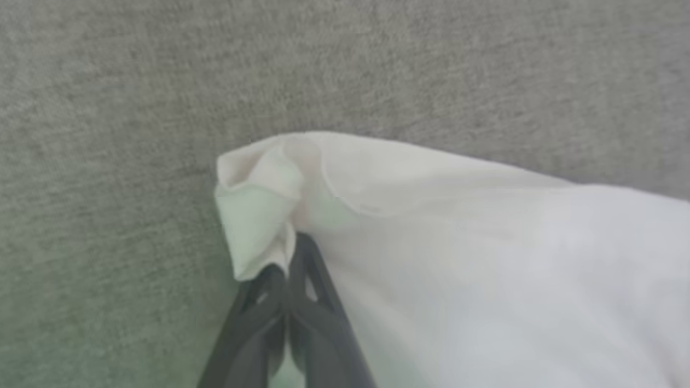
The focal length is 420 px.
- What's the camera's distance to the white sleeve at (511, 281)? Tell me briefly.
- 10.8 centimetres or so.
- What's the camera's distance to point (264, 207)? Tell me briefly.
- 9.0 centimetres or so.
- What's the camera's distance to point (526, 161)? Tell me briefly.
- 11.6 centimetres or so.
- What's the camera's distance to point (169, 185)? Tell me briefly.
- 9.0 centimetres or so.
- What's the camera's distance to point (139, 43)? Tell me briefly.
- 8.7 centimetres or so.
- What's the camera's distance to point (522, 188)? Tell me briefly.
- 11.3 centimetres or so.
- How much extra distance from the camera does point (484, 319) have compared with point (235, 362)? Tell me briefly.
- Around 3.9 centimetres, I think.
